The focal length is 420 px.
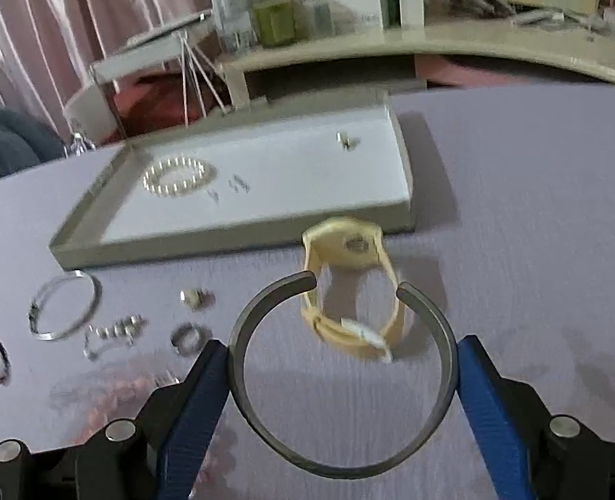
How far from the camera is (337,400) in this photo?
0.647 ft

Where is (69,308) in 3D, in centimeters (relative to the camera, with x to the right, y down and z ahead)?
(-18.8, 4.6, 29.1)

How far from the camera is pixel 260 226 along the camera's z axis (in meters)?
0.28

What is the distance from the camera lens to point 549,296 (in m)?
0.21

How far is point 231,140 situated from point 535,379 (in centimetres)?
36.9

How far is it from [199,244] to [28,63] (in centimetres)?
120.5

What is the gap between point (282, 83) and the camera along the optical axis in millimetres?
803

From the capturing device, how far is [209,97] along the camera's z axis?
774mm

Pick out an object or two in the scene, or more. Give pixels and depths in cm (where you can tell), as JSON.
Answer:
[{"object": "dark open bangle", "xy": [344, 466]}, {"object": "cream watch", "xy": [351, 287], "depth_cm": 25.2}, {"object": "grey tray", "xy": [86, 245]}, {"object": "pearl bracelet", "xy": [178, 177]}, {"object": "thin silver bangle", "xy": [66, 307]}, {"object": "pink bead bracelet", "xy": [106, 396]}]

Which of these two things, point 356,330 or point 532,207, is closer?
point 356,330

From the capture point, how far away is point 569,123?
1.140 ft

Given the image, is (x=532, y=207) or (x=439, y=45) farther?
(x=439, y=45)

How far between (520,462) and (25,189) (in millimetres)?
645

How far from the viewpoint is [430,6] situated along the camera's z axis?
84.3 cm

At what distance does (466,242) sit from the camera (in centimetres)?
25.9

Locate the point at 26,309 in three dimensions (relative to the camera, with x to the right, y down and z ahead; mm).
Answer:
(-246, 52, 303)

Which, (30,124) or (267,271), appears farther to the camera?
(30,124)
